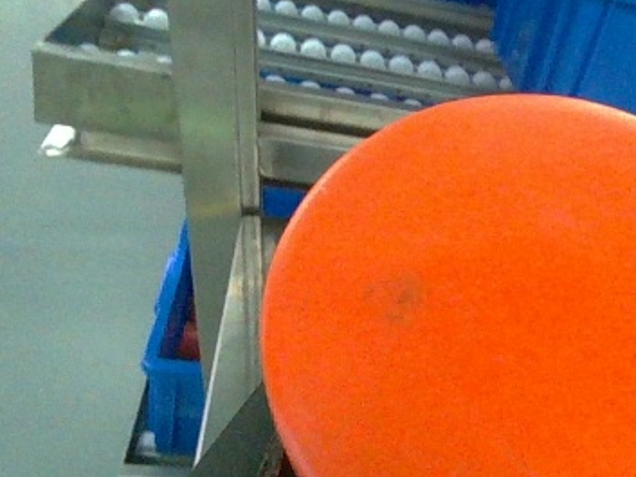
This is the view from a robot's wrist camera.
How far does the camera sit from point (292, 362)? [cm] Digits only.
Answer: 6.5
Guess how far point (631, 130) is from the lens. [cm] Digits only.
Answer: 6.4
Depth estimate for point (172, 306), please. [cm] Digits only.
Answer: 103.7
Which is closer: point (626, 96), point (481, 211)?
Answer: point (481, 211)
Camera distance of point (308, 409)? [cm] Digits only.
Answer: 6.4
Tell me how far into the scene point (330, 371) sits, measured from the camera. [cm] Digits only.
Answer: 6.4
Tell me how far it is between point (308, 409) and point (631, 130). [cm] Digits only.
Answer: 3.9
